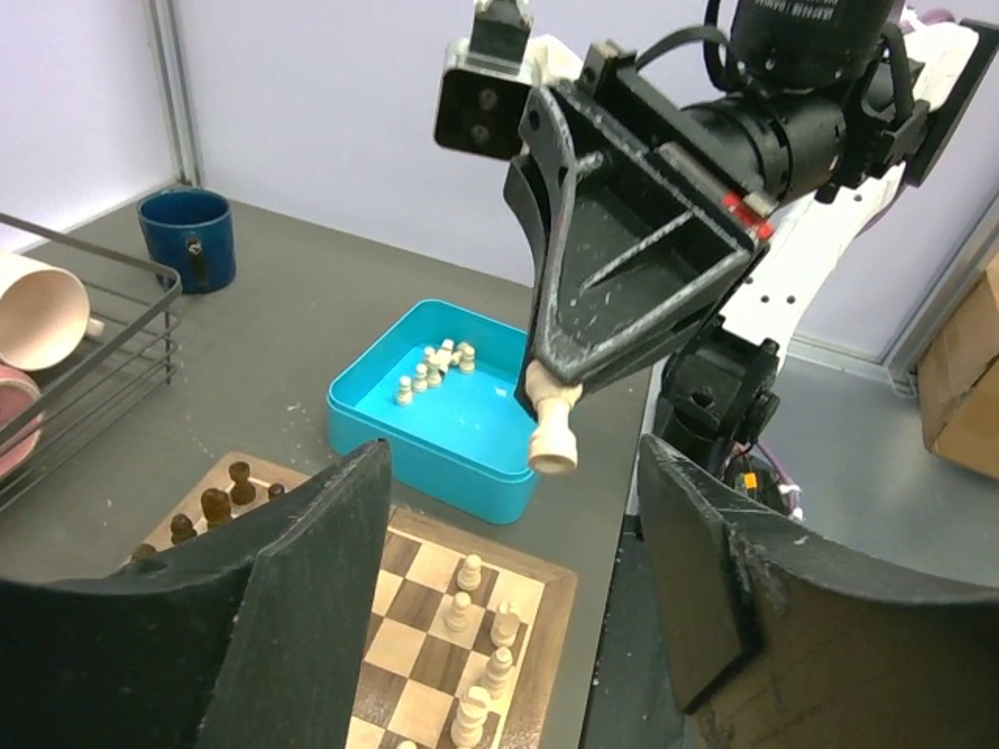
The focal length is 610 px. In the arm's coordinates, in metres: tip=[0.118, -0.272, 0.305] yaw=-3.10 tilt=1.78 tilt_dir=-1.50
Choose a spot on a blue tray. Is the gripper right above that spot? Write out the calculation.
Blue tray: at (476, 472)
Where the gripper would land: below the image
Error right in the image ~ 0.004 m
Error up in the image ~ 0.218 m
Image right, in the arm's axes = (cos(yaw), sin(yaw)) = (cos(-3.10), sin(-3.10)) = (-0.999, -0.042)
Image up, in the arm's axes = (-sin(yaw), cos(yaw)) = (0.042, -0.999)
Move = error right * image right + error up * image up = 0.004 * (-0.999, -0.042) + 0.218 * (0.042, -0.999) = (0.005, -0.218) m
Target = tip + move = (0.118, -0.272) + (0.005, -0.218) = (0.123, -0.490) m
Distance to move = sqrt(0.005**2 + (-0.218)**2) = 0.218 m
Lined up (within 0.02 m)? 0.218 >= 0.02, so no
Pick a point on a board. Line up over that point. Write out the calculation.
Board: at (422, 663)
Where the gripper would land: below the image
Error right in the image ~ -0.020 m
Error up in the image ~ 0.080 m
Image right, in the arm's axes = (cos(yaw), sin(yaw)) = (cos(-3.10), sin(-3.10)) = (-0.999, -0.042)
Image up, in the arm's axes = (-sin(yaw), cos(yaw)) = (0.042, -0.999)
Move = error right * image right + error up * image up = -0.020 * (-0.999, -0.042) + 0.080 * (0.042, -0.999) = (0.023, -0.079) m
Target = tip + move = (0.118, -0.272) + (0.023, -0.079) = (0.141, -0.351) m
Distance to move = sqrt(0.023**2 + (-0.079)**2) = 0.082 m
Lined up before moving (within 0.02 m)? 0.082 >= 0.02, so no
